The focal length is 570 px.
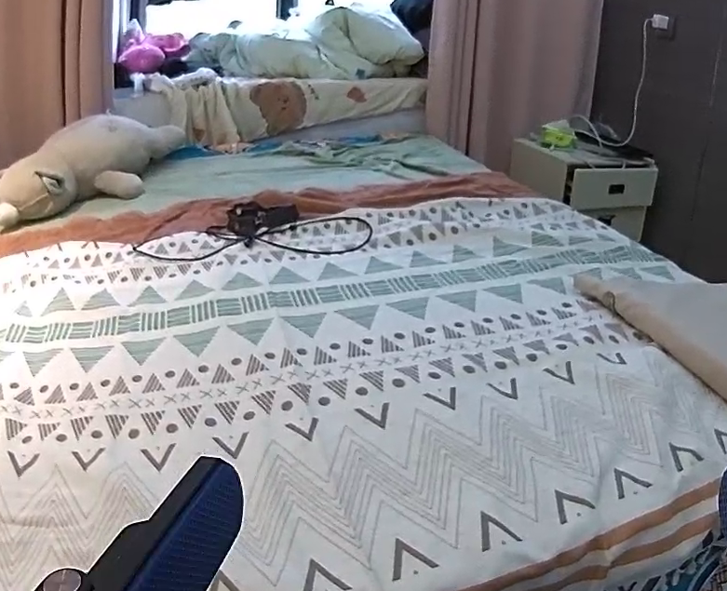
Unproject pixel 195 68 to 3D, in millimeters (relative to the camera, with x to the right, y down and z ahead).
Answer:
(-736, -934, 2210)

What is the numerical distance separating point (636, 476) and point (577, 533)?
0.349ft

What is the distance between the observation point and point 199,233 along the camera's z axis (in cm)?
116.1

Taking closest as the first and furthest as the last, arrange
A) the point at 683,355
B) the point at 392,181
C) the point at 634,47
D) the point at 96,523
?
the point at 96,523 < the point at 683,355 < the point at 392,181 < the point at 634,47

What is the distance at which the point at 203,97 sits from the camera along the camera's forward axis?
1895 millimetres

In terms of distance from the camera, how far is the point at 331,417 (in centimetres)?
62.9

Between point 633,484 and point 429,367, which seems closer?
point 633,484

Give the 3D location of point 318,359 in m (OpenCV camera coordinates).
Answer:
(-0.059, 0.083, 0.745)

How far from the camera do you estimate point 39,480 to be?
1.688 ft

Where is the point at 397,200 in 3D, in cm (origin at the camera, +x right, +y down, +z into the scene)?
(7.8, -22.2, 133.2)

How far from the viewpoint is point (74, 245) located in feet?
3.57

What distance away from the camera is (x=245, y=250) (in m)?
1.10

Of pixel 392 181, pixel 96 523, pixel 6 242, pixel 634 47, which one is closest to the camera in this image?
pixel 96 523

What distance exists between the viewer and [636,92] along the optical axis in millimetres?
2019

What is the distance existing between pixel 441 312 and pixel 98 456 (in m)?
0.53

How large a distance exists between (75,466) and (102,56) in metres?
1.57

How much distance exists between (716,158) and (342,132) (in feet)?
4.49

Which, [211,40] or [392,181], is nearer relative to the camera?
[392,181]

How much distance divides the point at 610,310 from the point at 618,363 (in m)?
0.16

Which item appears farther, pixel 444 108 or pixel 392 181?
pixel 444 108

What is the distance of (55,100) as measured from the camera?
1649mm

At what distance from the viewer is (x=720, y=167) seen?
5.526 feet

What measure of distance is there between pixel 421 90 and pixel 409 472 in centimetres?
185.0
